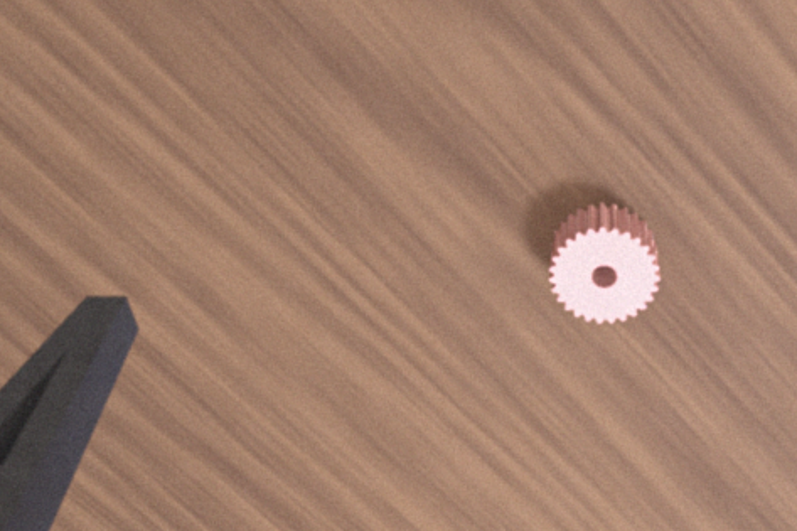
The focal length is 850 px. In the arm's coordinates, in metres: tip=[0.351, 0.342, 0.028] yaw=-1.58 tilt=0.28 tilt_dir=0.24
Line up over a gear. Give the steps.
Gear: pixel (610, 246)
Going straight down, the gripper lands at: (538, 79)
Error right in the image ~ 0.017 m
Error up in the image ~ -0.035 m
Image right, in the arm's axes = (cos(yaw), sin(yaw)) = (cos(-1.58), sin(-1.58)) = (-0.009, -1.000)
Image up, in the arm's axes = (-sin(yaw), cos(yaw)) = (1.000, -0.009)
Move = error right * image right + error up * image up = 0.017 * (-0.009, -1.000) + (-0.035) * (1.000, -0.009) = (-0.035, -0.017) m
New position = tip + move = (0.351, 0.342) + (-0.035, -0.017) = (0.316, 0.325) m
Distance to move = sqrt((-0.035)**2 + (-0.017)**2) = 0.039 m
Lined up before the move (within 0.02 m)? 0.039 >= 0.02, so no
